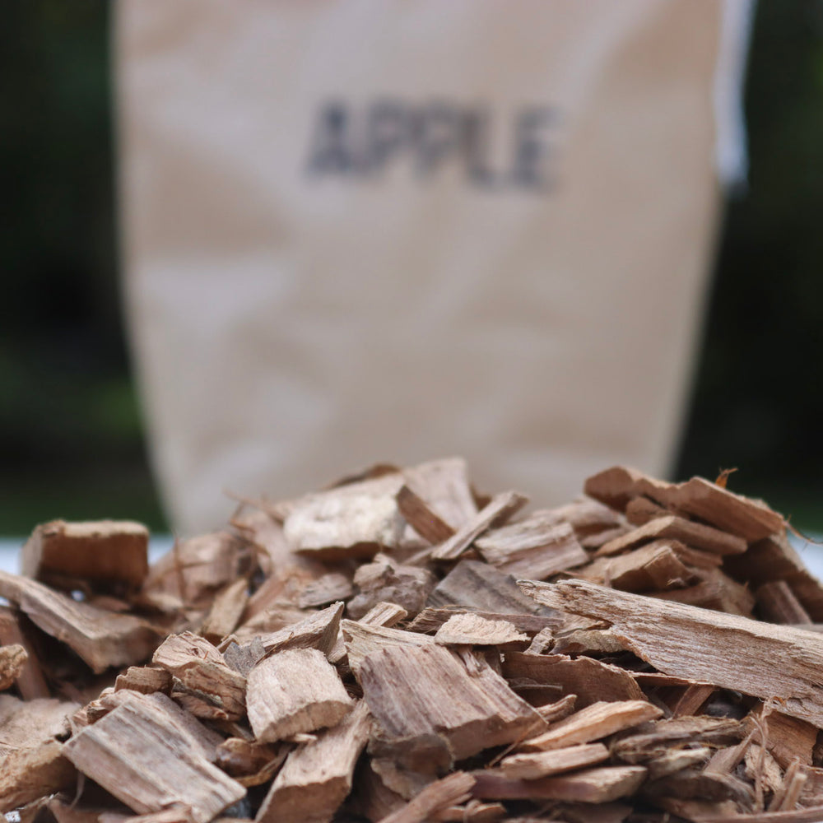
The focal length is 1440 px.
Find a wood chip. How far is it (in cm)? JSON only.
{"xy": [442, 699], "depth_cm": 21.1}
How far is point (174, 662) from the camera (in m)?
0.222
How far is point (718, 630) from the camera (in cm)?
23.5
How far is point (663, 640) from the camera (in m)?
0.233
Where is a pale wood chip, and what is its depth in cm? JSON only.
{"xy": [593, 723], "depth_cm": 21.1}
